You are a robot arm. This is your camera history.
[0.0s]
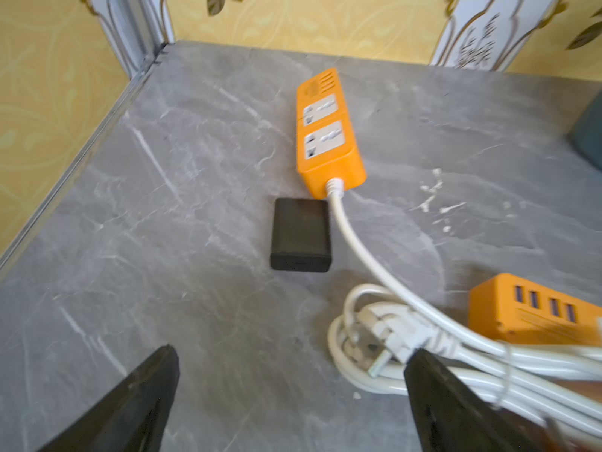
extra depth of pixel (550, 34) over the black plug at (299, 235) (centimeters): 19
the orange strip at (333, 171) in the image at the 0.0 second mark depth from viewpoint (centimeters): 20
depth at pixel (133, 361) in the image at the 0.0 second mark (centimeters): 17
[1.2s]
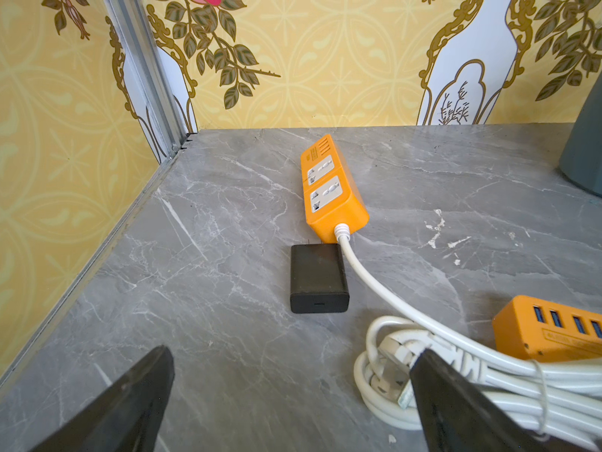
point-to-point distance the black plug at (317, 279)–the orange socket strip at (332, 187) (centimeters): 9
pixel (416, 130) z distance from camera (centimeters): 44
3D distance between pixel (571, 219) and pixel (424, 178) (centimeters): 15
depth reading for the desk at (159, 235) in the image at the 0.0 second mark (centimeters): 22
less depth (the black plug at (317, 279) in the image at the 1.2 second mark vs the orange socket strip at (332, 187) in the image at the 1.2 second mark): black plug
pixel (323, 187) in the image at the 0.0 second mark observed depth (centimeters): 22
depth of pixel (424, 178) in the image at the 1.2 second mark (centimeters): 35
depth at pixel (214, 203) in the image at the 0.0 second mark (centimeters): 24
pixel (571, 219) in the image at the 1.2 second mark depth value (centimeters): 29
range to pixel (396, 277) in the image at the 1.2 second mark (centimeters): 24
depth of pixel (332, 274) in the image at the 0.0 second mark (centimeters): 21
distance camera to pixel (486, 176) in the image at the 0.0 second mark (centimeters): 28
